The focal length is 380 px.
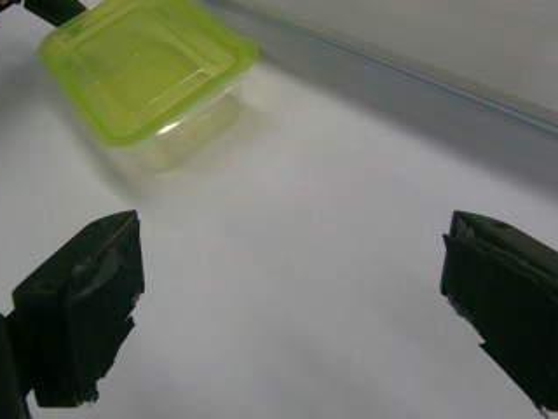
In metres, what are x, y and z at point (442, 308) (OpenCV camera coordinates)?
(0.083, 0.050, 0.197)

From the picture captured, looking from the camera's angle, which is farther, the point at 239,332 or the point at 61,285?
the point at 239,332

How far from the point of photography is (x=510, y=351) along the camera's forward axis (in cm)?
7.8

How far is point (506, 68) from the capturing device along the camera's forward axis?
0.246 meters

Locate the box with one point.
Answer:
[149, 74]

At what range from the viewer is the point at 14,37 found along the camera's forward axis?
36.8 centimetres

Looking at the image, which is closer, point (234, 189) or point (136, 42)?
point (234, 189)

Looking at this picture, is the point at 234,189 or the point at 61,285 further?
the point at 234,189

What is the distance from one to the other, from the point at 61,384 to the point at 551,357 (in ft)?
0.285

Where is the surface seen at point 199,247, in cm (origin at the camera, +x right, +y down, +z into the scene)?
(-4.9, 2.3, 23.0)

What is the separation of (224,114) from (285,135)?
0.052 m

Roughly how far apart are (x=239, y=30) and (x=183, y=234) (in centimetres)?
19.2

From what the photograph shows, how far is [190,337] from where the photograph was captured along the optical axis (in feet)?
0.671

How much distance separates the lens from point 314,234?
22.5cm

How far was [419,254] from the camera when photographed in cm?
21.2

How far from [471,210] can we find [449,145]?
4.6 centimetres

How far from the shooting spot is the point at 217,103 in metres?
0.285

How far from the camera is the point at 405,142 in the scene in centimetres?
24.7
